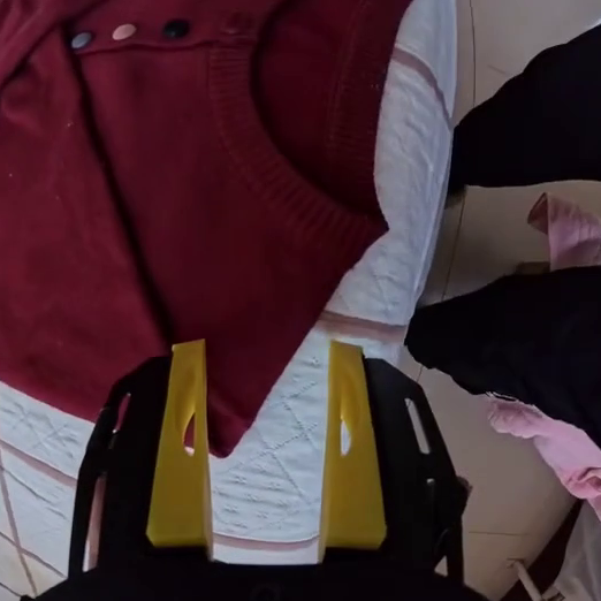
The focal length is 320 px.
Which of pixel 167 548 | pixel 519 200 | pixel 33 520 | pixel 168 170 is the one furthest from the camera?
pixel 519 200

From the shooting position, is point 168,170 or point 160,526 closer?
point 160,526

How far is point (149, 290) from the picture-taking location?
161 mm

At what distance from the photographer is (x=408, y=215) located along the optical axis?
0.588ft

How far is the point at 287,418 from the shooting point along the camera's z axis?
0.18 metres

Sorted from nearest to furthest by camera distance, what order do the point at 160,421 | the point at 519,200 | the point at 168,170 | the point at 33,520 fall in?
the point at 160,421, the point at 168,170, the point at 33,520, the point at 519,200

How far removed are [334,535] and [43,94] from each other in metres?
0.28

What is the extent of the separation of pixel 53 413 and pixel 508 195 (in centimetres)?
94.8

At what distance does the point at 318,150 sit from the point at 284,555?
269 mm

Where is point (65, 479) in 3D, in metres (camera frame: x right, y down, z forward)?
(-0.188, 0.140, 0.186)

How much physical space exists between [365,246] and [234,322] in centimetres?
7.7

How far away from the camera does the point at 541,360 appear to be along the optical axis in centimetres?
29.1

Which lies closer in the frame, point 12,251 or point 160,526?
point 160,526

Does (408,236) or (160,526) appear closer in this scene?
(160,526)

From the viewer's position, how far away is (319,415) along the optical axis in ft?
0.60

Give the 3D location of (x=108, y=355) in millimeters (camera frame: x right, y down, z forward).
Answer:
(-111, 29, 163)

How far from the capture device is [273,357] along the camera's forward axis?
0.17 meters

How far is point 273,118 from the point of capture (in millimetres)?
154

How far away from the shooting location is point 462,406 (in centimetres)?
77.7

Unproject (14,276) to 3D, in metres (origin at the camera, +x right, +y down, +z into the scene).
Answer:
(-0.191, -0.024, 0.163)

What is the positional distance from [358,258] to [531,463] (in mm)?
1053

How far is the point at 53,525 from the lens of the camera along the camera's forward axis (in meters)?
0.19

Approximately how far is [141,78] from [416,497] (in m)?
0.23
